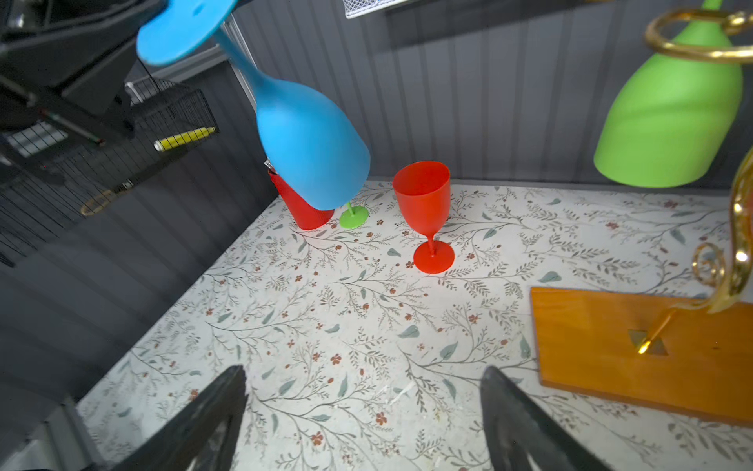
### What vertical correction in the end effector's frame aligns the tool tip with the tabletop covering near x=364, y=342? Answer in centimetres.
down: 25.0

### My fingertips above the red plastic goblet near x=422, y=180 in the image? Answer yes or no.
no

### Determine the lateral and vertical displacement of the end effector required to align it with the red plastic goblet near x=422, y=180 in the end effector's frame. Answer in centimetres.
right: 10.0, then down: 3.8

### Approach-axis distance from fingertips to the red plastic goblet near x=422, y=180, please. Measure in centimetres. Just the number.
35.0

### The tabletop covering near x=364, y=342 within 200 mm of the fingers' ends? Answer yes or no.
no

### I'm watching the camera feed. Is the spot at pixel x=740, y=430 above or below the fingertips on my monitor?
below

